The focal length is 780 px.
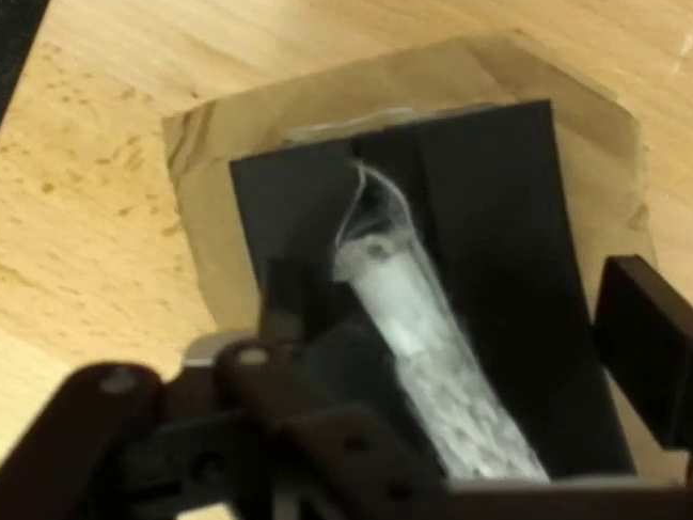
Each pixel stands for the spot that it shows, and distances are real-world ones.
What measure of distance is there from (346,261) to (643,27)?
0.356 feet

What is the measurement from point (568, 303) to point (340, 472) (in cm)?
8.8

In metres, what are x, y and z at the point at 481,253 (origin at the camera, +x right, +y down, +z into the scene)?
(0.027, -0.001, 0.158)

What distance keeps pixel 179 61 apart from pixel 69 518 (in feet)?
0.51

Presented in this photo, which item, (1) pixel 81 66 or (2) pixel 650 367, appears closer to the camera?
(2) pixel 650 367

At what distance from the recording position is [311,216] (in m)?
0.16

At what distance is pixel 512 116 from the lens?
15.6 cm

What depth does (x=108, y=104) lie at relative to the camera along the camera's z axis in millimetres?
219

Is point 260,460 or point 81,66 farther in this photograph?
point 81,66

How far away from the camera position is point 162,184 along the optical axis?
0.22 metres

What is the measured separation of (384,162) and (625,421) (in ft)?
0.25

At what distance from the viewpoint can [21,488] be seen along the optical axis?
0.292ft

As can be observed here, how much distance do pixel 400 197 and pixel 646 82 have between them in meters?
0.09

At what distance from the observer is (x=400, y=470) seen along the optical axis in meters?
0.09

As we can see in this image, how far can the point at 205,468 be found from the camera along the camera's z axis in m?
0.12

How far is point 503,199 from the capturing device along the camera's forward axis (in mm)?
158

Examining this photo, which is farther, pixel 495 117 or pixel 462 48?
pixel 462 48

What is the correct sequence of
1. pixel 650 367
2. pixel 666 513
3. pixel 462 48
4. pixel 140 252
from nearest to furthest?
pixel 666 513 → pixel 650 367 → pixel 462 48 → pixel 140 252

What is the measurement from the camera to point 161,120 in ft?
0.72

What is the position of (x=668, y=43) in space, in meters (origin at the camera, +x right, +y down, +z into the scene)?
(0.083, -0.056, 0.205)

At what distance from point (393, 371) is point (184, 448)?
0.06 meters

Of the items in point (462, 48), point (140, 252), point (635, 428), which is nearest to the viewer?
point (635, 428)

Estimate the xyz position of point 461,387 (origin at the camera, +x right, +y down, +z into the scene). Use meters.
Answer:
(0.023, 0.025, 0.156)
